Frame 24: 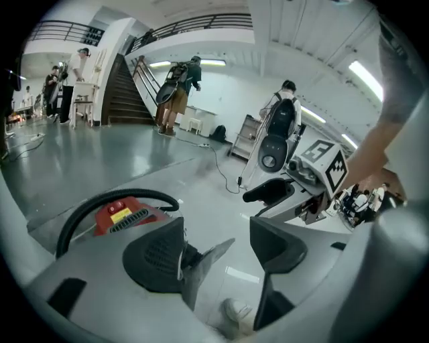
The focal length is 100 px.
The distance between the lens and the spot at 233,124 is 2.98 m.
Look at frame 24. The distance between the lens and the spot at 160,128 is 1.75 m.
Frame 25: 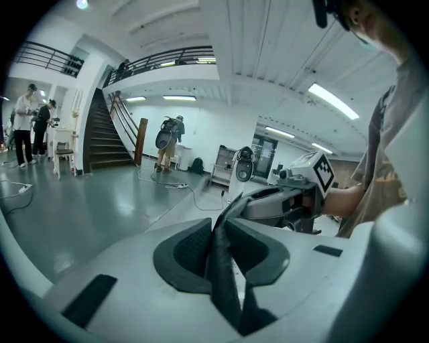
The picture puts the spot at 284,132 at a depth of 3.29 m.
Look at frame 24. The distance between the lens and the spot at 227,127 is 3.06 m.
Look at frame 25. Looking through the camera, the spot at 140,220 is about 0.80 m away.
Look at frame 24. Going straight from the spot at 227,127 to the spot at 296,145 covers 4.29 m.
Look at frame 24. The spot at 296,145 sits 4.63 m from the camera.
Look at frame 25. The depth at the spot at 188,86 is 2.50 m.
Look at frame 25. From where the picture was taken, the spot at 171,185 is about 1.84 m away.
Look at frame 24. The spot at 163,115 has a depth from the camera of 2.31 m.
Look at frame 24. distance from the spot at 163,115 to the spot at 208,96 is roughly 1.66 m
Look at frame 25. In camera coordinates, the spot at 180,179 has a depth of 2.30 m.
